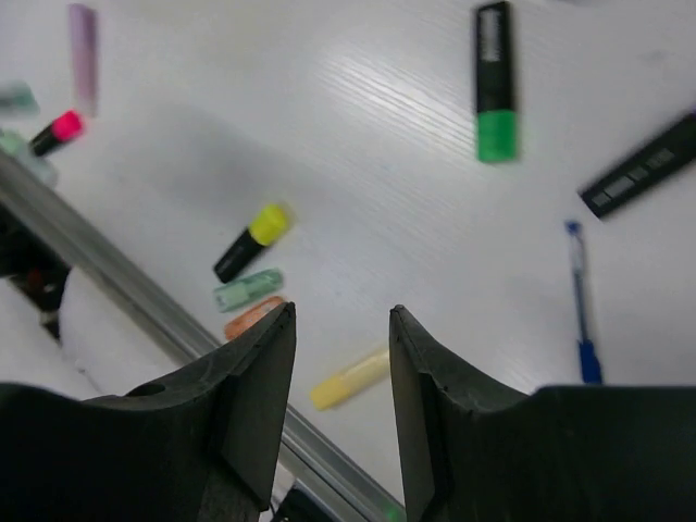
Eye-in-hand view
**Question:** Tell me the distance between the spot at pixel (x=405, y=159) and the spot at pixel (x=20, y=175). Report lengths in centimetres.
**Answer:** about 58.3 cm

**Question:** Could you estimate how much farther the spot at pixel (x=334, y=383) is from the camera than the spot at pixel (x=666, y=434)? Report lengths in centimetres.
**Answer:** about 35.6 cm

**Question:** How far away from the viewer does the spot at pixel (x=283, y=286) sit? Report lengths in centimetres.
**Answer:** about 41.4 cm

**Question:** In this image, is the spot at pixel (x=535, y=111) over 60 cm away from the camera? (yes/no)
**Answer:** no

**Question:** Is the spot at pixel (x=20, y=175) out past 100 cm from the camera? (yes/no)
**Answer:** no

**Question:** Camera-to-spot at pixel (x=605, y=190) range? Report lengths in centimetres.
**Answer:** about 27.0 cm

